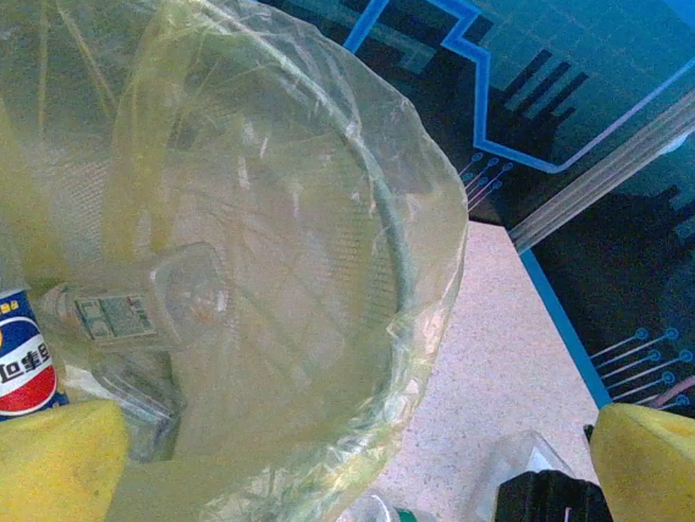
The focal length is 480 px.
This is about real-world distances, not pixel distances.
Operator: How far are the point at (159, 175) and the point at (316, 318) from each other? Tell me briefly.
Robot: I get 145 mm.
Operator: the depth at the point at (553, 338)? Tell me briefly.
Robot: It's 773 mm away.
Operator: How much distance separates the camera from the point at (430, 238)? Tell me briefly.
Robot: 198 mm, roughly.
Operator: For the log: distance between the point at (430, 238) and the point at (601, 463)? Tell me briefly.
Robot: Close to 118 mm.
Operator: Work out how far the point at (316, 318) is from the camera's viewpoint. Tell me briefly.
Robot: 230 mm, roughly.
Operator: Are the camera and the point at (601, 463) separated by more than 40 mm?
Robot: Yep.
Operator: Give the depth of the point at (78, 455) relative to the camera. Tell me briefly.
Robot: Somewhere near 81 mm.
